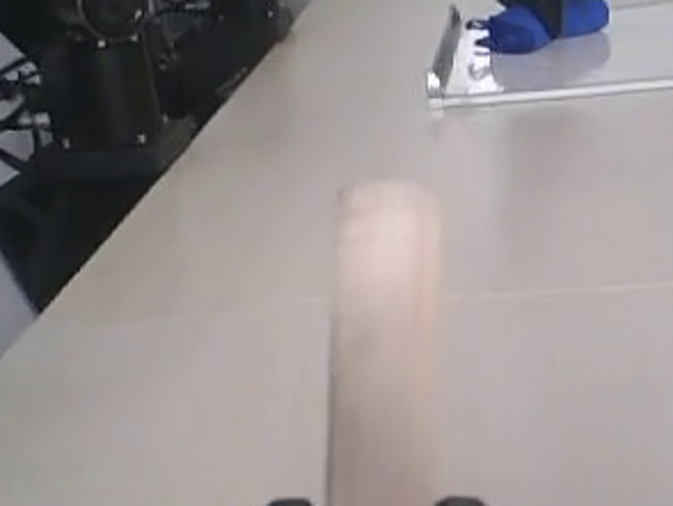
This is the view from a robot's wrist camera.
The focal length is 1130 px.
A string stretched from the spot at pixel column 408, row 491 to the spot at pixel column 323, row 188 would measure 0.831 meters.
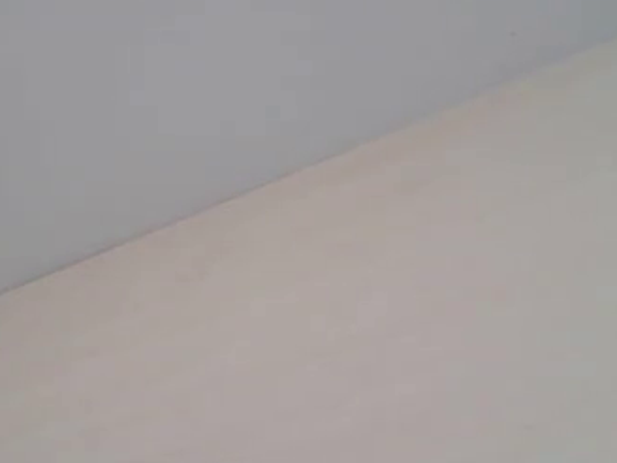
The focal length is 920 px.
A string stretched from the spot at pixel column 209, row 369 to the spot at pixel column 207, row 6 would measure 0.260 meters.
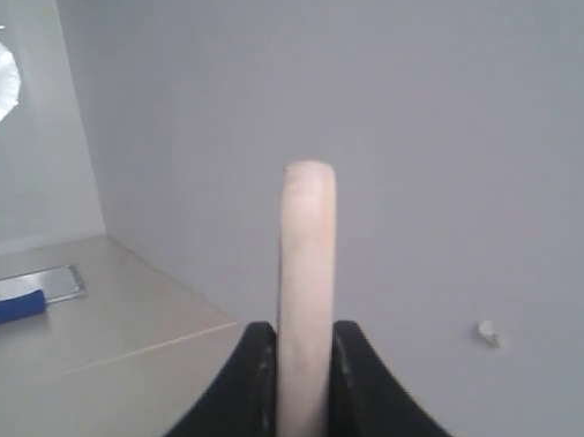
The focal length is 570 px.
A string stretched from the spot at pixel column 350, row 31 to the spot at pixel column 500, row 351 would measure 0.262 meters.
